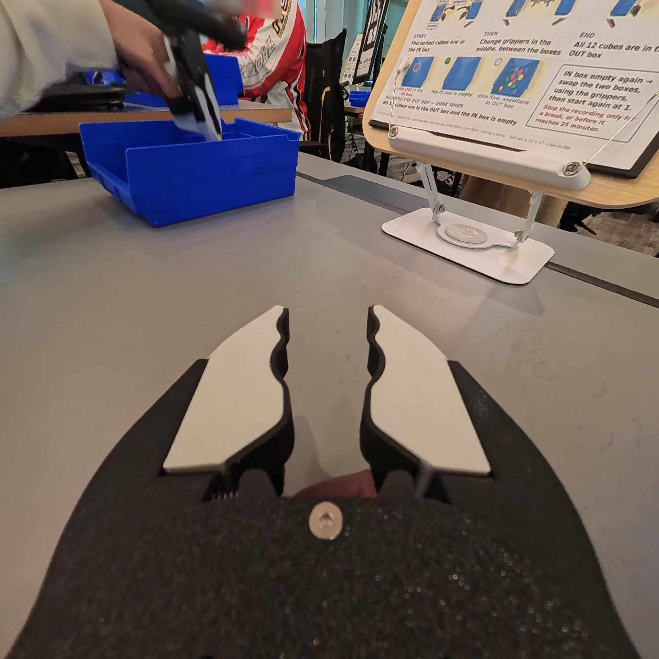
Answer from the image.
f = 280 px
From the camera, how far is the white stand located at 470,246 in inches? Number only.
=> 15.9
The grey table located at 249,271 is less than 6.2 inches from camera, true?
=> No
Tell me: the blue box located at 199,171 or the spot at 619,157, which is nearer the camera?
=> spot at 619,157
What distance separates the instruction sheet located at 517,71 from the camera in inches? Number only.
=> 10.7
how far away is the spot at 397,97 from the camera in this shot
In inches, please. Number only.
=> 13.6
